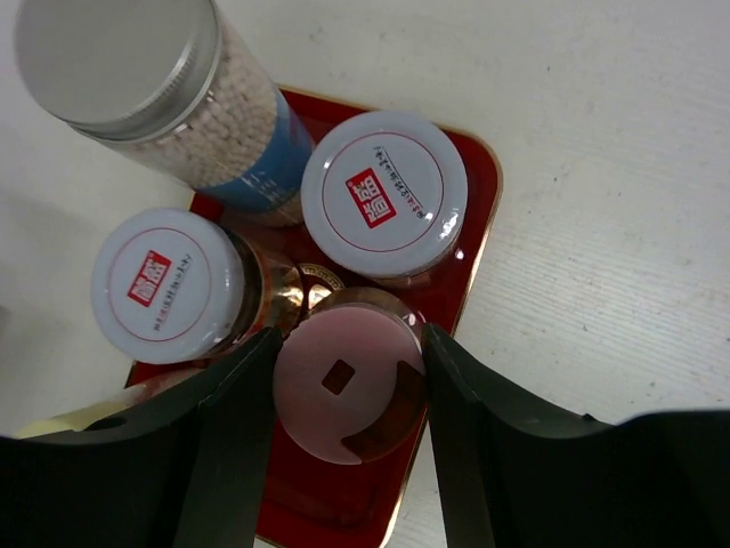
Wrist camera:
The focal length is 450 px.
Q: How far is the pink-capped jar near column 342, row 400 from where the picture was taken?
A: Its depth is about 13.0cm.
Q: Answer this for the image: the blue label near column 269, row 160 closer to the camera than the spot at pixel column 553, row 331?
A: yes
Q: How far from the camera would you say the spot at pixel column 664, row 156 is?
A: The depth is 24.0cm.
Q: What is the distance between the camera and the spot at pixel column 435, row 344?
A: The camera is 12.1cm from the spot at pixel column 435, row 344.
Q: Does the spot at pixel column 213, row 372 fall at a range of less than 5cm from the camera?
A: no
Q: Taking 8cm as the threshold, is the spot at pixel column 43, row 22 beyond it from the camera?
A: yes
